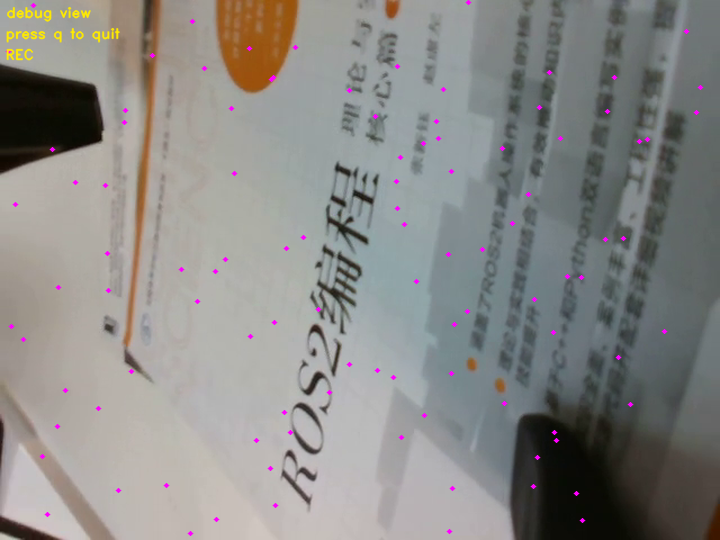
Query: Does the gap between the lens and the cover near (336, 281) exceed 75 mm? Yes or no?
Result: Yes
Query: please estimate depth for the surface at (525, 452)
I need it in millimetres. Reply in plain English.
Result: From the lens, the surface at (525, 452) is about 108 mm away.
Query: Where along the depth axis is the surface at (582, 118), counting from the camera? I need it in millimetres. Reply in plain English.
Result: The surface at (582, 118) appears at a camera distance of 118 mm.
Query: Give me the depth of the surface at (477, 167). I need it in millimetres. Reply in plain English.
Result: The photo places the surface at (477, 167) at a depth of 134 mm.
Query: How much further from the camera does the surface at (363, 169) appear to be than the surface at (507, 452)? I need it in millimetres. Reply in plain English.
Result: The surface at (363, 169) is farther from the camera than the surface at (507, 452) by 25 mm.
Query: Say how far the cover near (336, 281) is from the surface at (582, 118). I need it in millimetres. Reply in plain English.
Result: From the cover near (336, 281) to the surface at (582, 118) it is 73 mm.
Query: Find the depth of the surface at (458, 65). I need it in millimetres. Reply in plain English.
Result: The distance from the camera to the surface at (458, 65) comes out to 136 mm.
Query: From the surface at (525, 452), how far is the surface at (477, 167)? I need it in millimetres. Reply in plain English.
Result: Taking depth into account, the surface at (525, 452) and the surface at (477, 167) are 56 mm apart.
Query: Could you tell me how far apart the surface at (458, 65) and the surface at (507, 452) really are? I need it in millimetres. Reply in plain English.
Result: Taking depth into account, the surface at (458, 65) and the surface at (507, 452) are 77 mm apart.
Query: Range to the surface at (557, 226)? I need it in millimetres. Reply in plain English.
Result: The range from the camera to the surface at (557, 226) is 123 mm.
